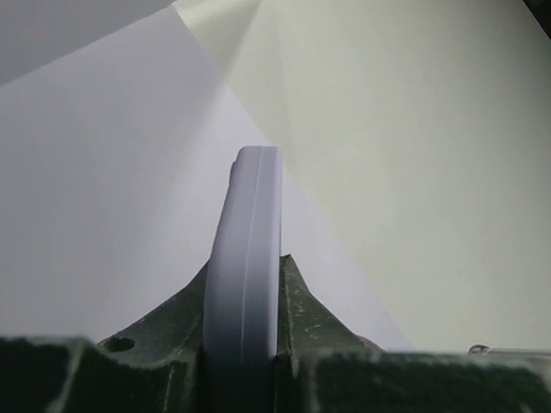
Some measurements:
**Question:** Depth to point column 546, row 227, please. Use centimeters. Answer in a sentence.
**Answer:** The z-distance from the camera to point column 546, row 227 is 133.0cm.

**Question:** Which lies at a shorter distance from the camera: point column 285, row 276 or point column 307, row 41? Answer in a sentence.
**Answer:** Between point column 307, row 41 and point column 285, row 276, the nearer to the camera turns out to be point column 285, row 276.

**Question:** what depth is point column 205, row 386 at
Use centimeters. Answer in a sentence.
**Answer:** The camera sees point column 205, row 386 at a depth of 7.6cm.

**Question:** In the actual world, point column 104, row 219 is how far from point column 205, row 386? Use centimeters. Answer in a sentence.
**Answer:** A string stretched from point column 104, row 219 to point column 205, row 386 would measure 82.0cm.

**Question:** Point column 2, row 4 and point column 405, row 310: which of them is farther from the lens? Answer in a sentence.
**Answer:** From the camera's viewpoint, the farther of point column 2, row 4 and point column 405, row 310 is point column 405, row 310.

